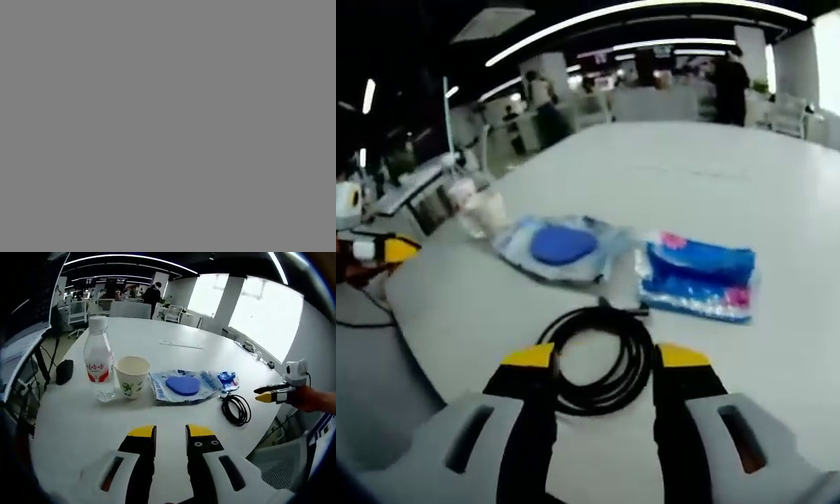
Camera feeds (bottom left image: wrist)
Need to know the nearer one: the desk @ (x=173, y=346) or the spot at pixel (x=132, y=323).
=> desk @ (x=173, y=346)
Which has more distance from the camera: the spot at pixel (x=211, y=291) or the small glossy blue packet @ (x=228, y=378)?
=> spot at pixel (x=211, y=291)
Which has the larger depth value, the spot at pixel (x=246, y=324) or the paper cup @ (x=131, y=376)?
=> spot at pixel (x=246, y=324)
Taking depth into account, what's the distance between the desk @ (x=173, y=346) and the small glossy blue packet @ (x=228, y=378)? Answer in cm. A rough figure will do. Leave out the unit.
=> 31
Give an estimate of the distance between the paper cup @ (x=131, y=376) and the spot at pixel (x=257, y=427). Answer in cm. A rough figure will do. Leave out the unit.
=> 40
What's the z-distance of the spot at pixel (x=257, y=427) from the camera? Answer in cm. A rough figure will do. Leave out the unit.
=> 26
Looking at this photo, what's the depth of the spot at pixel (x=156, y=343)? Answer in cm. A rough figure will do. Leave out the unit.
=> 52
